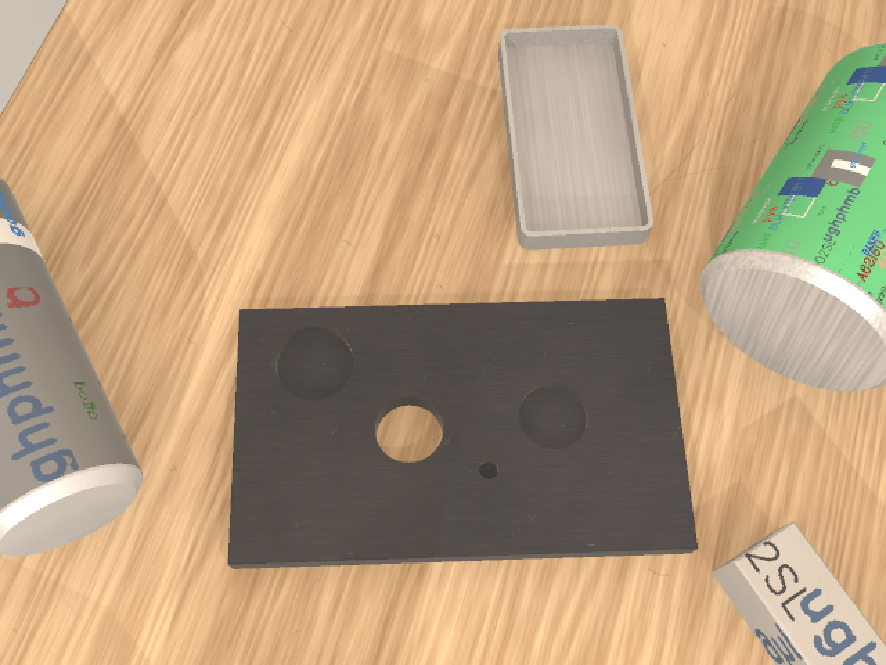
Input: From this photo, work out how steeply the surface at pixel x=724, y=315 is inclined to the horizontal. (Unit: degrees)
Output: 90 deg.
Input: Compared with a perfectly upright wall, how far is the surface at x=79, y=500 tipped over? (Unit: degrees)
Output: 0 deg.
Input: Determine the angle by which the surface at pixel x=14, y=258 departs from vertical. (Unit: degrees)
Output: 39 deg.
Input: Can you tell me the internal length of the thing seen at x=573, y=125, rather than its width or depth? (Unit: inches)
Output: 3.8 inches.
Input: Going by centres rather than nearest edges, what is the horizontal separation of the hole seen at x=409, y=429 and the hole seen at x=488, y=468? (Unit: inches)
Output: 1.3 inches.
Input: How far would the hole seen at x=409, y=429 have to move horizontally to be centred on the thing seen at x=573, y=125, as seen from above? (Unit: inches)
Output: 5.7 inches.
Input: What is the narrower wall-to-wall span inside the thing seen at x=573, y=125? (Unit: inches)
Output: 1.9 inches.
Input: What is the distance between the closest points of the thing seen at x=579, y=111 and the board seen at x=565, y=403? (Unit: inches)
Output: 1.1 inches.
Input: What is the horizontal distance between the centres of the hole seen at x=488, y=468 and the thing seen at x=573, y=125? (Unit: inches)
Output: 5.8 inches.
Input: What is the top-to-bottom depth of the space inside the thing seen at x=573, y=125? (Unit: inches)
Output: 0.4 inches.
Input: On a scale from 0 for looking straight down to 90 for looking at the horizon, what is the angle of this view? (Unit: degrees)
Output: 22 deg.
